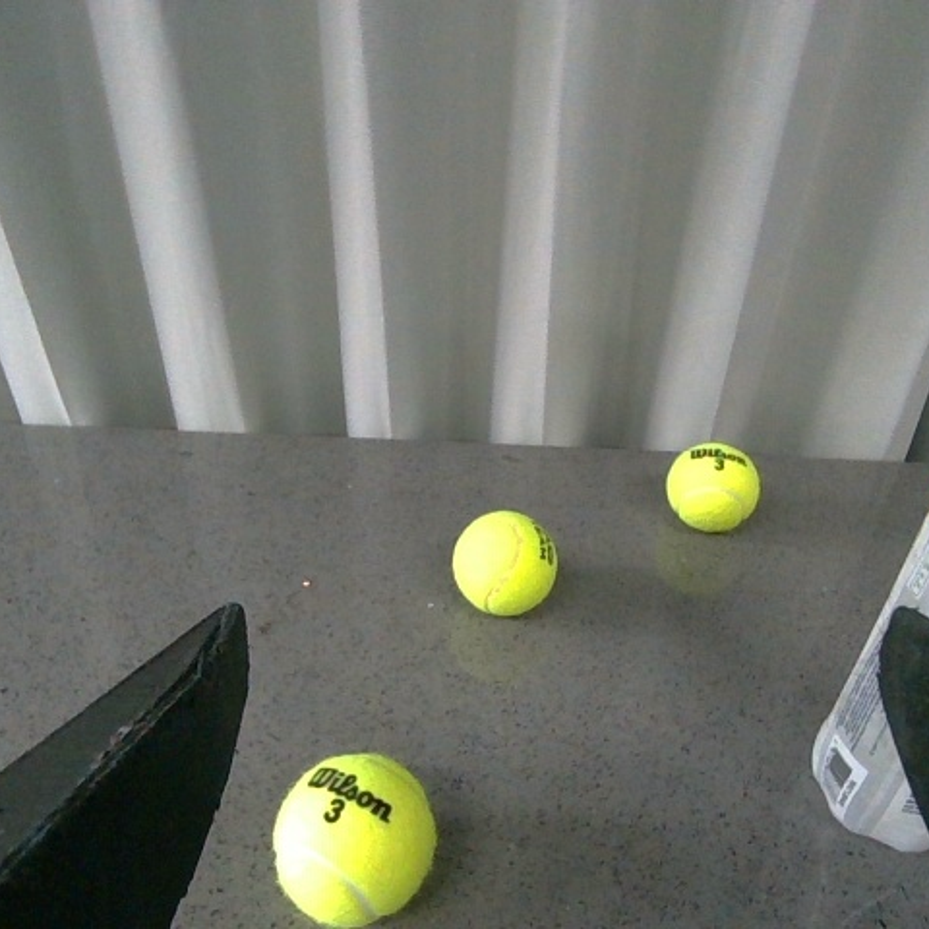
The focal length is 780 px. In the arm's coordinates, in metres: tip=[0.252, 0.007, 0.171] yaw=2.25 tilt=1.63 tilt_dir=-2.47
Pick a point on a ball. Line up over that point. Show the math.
Ball: at (355, 839)
Where the gripper would land: below the image
Offset right in the image ≈ -0.056 m
Offset up in the image ≈ 0.130 m
Image right, in the arm's axes = (cos(yaw), sin(yaw)) = (cos(2.25), sin(2.25)) = (-0.628, 0.778)
Image up, in the arm's axes = (-sin(yaw), cos(yaw)) = (-0.778, -0.628)
Move = offset right × image right + offset up × image up = -0.056 × (-0.628, 0.778) + 0.130 × (-0.778, -0.628) = (-0.066, -0.125) m
New position = tip + move = (0.252, 0.007) + (-0.066, -0.125) = (0.186, -0.118) m
Length of the move = √((-0.066)² + (-0.125)²) = 0.141 m
Already lined up (within 0.02 m)? 0.141 ≥ 0.02, so no
